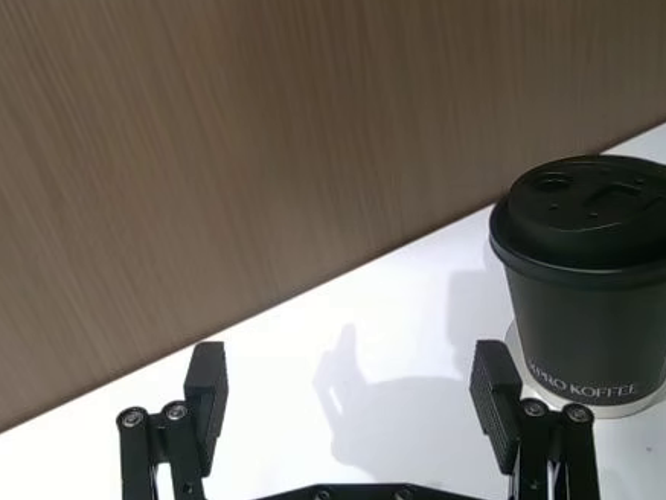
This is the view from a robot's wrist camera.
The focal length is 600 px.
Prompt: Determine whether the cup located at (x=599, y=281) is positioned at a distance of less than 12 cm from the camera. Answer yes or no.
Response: No.

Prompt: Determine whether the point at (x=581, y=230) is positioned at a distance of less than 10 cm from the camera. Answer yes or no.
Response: No.

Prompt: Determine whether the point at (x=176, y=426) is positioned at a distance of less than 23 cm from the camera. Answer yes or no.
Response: Yes.

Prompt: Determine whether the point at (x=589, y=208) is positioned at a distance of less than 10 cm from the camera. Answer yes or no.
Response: No.

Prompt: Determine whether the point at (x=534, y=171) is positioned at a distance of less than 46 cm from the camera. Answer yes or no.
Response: Yes.

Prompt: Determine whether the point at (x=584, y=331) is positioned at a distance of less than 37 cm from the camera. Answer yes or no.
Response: Yes.

